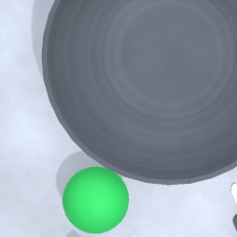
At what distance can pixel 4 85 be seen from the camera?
1.442 ft

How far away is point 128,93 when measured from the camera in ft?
1.42

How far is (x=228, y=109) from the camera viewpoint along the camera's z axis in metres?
0.42

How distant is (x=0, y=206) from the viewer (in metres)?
0.45

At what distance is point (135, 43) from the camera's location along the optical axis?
0.43 metres

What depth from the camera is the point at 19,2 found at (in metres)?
0.43
